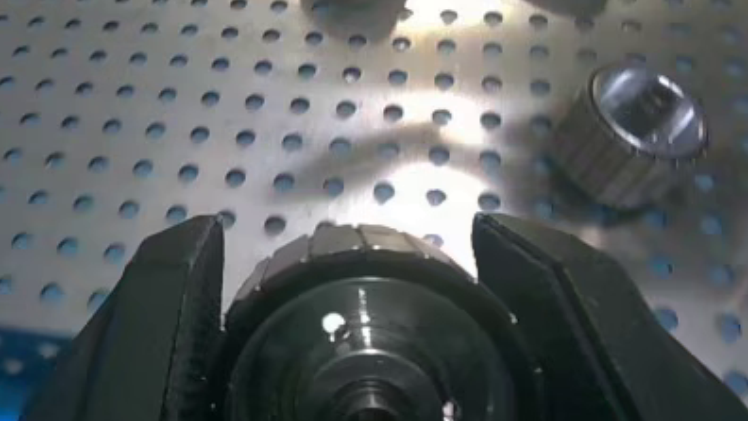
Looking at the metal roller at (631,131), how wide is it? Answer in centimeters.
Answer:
about 3.9 centimeters
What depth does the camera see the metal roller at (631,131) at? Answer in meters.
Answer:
about 0.205 meters
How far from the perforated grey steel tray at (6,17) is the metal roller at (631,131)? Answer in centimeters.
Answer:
about 22.7 centimeters
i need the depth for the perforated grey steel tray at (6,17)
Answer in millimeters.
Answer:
about 290 millimeters
